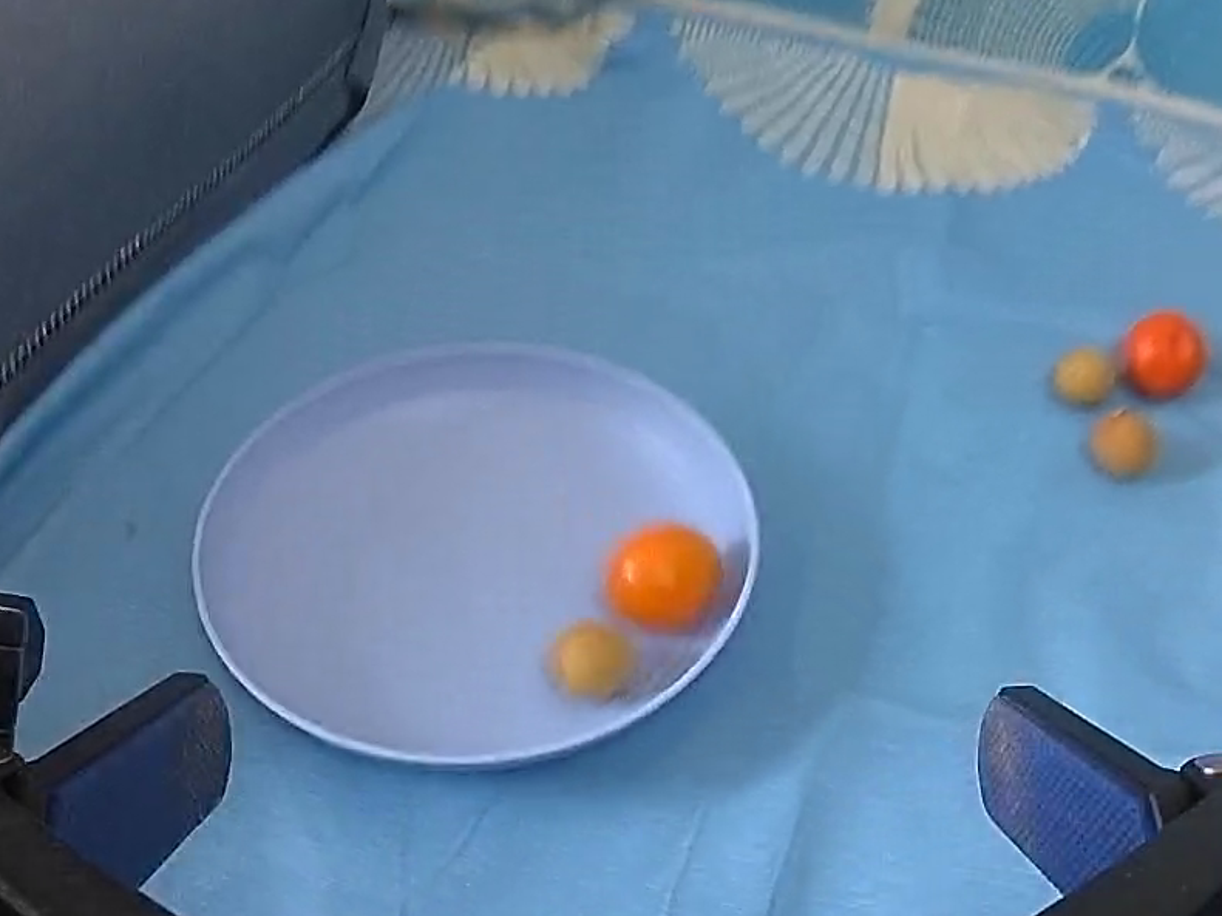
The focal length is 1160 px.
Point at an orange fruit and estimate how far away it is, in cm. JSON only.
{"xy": [661, 573], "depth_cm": 37.6}
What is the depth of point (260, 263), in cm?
55.0
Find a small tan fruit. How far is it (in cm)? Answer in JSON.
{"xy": [589, 658], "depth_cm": 35.7}
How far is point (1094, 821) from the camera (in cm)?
10.0
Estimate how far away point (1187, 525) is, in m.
0.417
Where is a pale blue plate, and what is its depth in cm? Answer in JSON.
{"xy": [373, 527], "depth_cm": 41.8}
